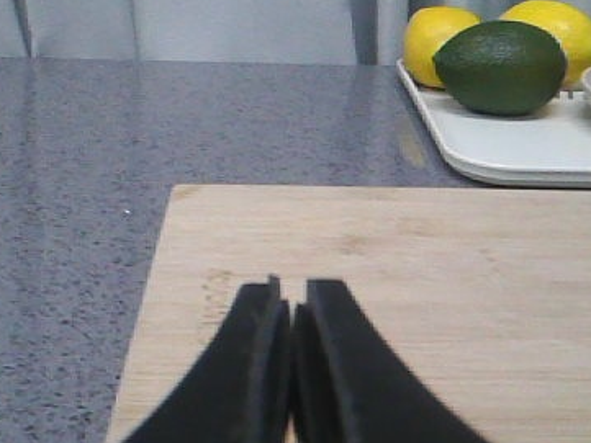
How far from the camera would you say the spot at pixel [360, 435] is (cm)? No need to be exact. 8 cm
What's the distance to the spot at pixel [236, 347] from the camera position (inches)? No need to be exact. 4 in
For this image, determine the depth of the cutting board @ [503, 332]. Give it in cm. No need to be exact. 28 cm
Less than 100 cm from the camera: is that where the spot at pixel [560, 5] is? yes
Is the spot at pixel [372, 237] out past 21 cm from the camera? yes
